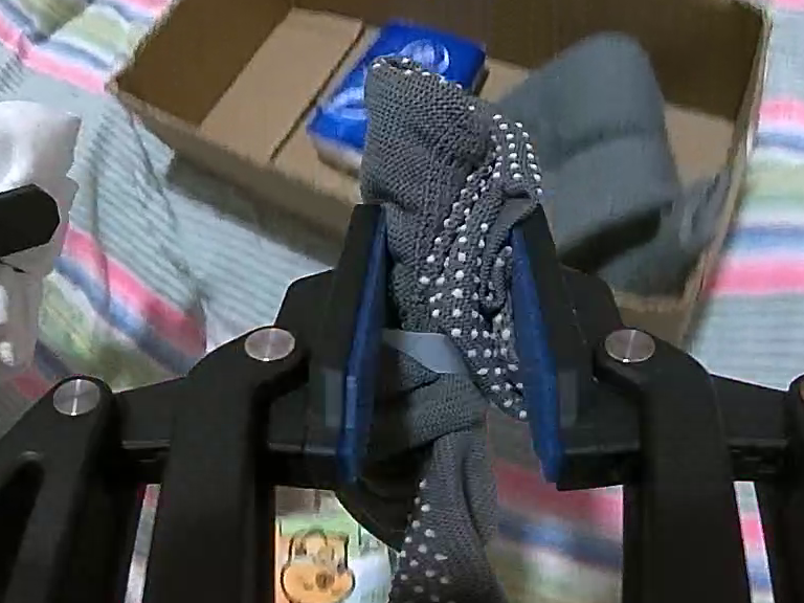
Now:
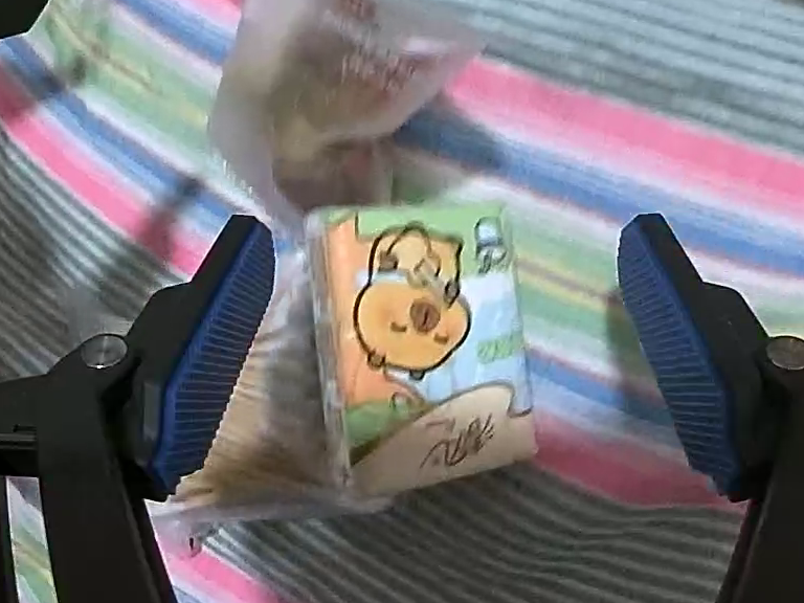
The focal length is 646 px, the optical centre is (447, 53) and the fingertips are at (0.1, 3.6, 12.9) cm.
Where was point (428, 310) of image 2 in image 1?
[326, 577]
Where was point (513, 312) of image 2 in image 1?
[383, 576]
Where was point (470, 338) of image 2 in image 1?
[354, 592]
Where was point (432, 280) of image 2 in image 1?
[329, 560]
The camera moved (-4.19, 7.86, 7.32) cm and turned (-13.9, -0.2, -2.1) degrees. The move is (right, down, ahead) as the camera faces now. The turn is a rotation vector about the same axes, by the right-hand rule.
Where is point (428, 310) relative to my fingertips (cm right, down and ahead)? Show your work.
Match in image 1: (326, 577)
Lens distortion: too large to triangulate
Estimated depth ≈ 12.7 cm
Right of the camera ≈ -0.4 cm
Down from the camera ≈ 5.3 cm
From the fingertips = (right, down, depth) − fingertips = (-0.4, 5.3, 12.7) − (0.1, 3.6, 12.9) = (-0.5, 1.7, -0.2) cm
Between the fingers? maybe
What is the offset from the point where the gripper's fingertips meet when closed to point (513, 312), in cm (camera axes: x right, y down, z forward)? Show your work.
Match in image 1: (383, 576)
Lens distortion: too large to triangulate
Estimated depth ≈ 13.0 cm
Right of the camera ≈ 1.4 cm
Down from the camera ≈ 5.5 cm
From the fingertips = (right, down, depth) − fingertips = (1.4, 5.5, 13.0) − (0.1, 3.6, 12.9) = (1.3, 1.9, 0.1) cm
Between the fingers? no
